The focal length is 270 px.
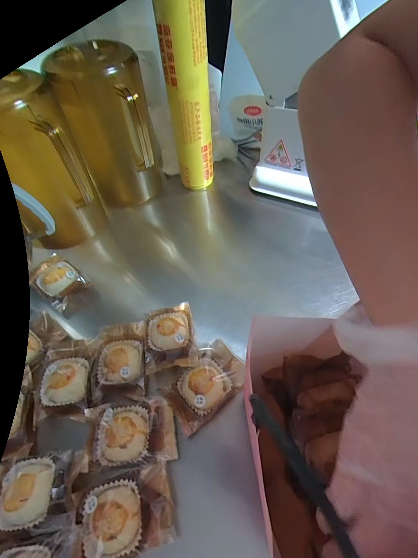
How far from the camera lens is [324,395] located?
0.267m

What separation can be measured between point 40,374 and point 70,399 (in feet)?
0.265

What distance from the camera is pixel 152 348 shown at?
43.1 centimetres

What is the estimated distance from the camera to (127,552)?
0.292m

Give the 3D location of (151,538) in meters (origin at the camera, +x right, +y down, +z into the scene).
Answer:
(-0.063, 0.284, 0.300)

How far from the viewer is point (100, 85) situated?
1.657ft

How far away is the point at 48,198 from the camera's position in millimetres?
634

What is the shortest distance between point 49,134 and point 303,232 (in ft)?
2.117

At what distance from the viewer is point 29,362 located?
43.6 centimetres

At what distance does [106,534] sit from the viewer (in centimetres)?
29.1

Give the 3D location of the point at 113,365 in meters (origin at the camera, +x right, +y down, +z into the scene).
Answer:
(-0.140, 0.127, 0.402)

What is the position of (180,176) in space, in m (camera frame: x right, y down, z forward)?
(-0.079, -0.281, 0.750)

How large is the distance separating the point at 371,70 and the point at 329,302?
386 mm

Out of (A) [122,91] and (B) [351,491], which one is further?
(A) [122,91]

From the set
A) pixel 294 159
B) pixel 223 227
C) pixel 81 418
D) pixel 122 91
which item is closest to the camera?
pixel 81 418

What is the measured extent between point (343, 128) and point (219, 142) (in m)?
0.674

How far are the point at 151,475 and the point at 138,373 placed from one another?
128mm

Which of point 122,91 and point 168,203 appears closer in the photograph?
point 122,91

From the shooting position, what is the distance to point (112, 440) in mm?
345

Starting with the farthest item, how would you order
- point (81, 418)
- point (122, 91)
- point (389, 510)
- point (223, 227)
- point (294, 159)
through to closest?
point (223, 227)
point (294, 159)
point (122, 91)
point (81, 418)
point (389, 510)

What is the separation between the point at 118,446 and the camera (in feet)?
1.120

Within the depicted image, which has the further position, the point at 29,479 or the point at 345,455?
the point at 29,479

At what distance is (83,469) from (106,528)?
0.262 feet
